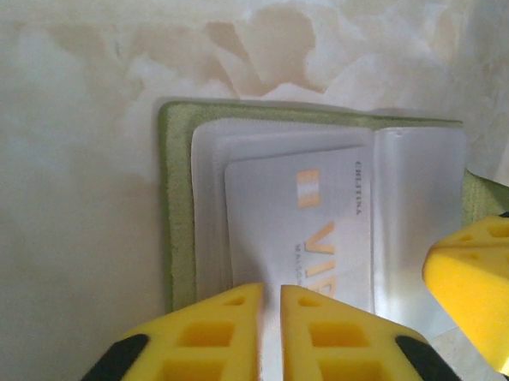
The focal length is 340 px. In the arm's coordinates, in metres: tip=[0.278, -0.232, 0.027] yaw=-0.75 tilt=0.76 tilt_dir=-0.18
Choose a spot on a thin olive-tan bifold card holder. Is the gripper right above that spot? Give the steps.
Thin olive-tan bifold card holder: pixel (176, 227)
Going straight down, the gripper lands at: (250, 289)
Gap right in the picture ≈ -0.023 m
Gap up in the picture ≈ 0.021 m
Picture right, in the arm's axes = (cos(yaw), sin(yaw)) = (cos(-0.75), sin(-0.75)) = (0.732, -0.682)
Picture up, in the arm's axes = (-sin(yaw), cos(yaw)) = (0.682, 0.732)
Move = gap right × picture right + gap up × picture up = -0.023 × (0.732, -0.682) + 0.021 × (0.682, 0.732) = (-0.003, 0.031) m
New position = tip + move = (0.278, -0.232) + (-0.003, 0.031) = (0.275, -0.201) m
Distance to move = √((-0.003)² + 0.031²) = 0.031 m
Lined up (within 0.02 m)? 0.031 ≥ 0.02, so no
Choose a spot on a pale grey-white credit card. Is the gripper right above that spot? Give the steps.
Pale grey-white credit card: pixel (291, 218)
Going straight down, the gripper lands at: (250, 289)
Gap right in the picture ≈ 0.013 m
Gap up in the picture ≈ 0.021 m
Picture right, in the arm's axes = (cos(yaw), sin(yaw)) = (cos(-0.75), sin(-0.75)) = (0.732, -0.682)
Picture up, in the arm's axes = (-sin(yaw), cos(yaw)) = (0.682, 0.732)
Move = gap right × picture right + gap up × picture up = 0.013 × (0.732, -0.682) + 0.021 × (0.682, 0.732) = (0.024, 0.007) m
New position = tip + move = (0.278, -0.232) + (0.024, 0.007) = (0.302, -0.225) m
Distance to move = √(0.024² + 0.007²) = 0.025 m
Lined up (within 0.02 m)? 0.025 ≥ 0.02, so no
